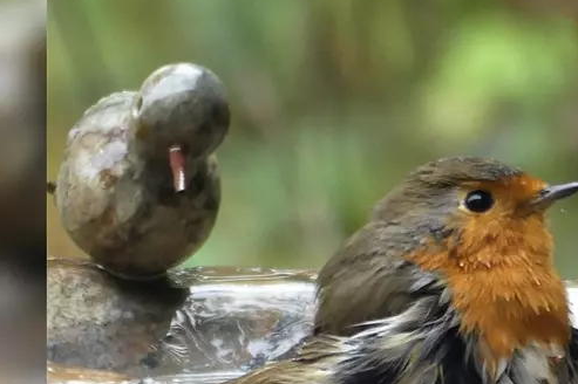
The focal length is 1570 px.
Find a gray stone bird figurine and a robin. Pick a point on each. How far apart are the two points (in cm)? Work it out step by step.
Gray stone bird figurine: pixel (144, 173), depth ≈ 37.3 cm
Robin: pixel (440, 320), depth ≈ 33.8 cm
Difference across the image ≈ 7.8 cm
Depth difference = 37.3 − 33.8 = 3.5 cm
Distance = √(difference across the image² + depth difference²) = √(7.8² + 3.5²) = 8.5 cm
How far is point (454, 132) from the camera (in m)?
0.468
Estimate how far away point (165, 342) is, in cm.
38.1
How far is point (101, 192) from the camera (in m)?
0.371
